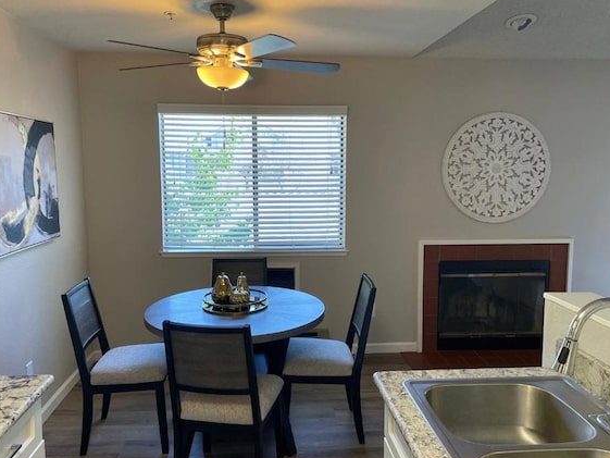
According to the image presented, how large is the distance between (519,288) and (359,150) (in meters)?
1.84

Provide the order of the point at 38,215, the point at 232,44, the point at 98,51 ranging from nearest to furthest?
the point at 232,44 → the point at 38,215 → the point at 98,51

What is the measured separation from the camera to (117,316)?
3.88 metres

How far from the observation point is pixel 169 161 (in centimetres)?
382

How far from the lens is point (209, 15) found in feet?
8.89

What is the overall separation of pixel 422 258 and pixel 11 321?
9.81 ft

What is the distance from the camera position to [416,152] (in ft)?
13.1

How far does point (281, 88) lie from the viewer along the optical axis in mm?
3812

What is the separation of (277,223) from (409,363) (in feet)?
5.12

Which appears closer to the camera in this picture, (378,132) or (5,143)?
(5,143)

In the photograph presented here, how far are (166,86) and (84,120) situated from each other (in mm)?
685

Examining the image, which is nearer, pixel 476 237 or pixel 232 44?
pixel 232 44

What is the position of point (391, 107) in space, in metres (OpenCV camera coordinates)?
(0.70, -0.98, 3.92)

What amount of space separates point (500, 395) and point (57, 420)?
8.94 ft

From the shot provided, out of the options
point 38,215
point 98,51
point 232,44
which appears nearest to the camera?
point 232,44

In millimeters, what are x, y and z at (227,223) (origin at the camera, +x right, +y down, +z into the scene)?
(-631, -45, 3924)

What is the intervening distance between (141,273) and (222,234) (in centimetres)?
72

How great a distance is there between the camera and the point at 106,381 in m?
2.62

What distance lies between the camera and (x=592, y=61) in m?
4.03

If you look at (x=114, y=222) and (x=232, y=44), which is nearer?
(x=232, y=44)

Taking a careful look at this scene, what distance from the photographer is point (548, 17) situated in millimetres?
3292

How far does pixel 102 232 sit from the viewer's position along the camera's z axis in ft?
12.5

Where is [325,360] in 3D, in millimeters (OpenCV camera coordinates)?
(118, 757, 2787)
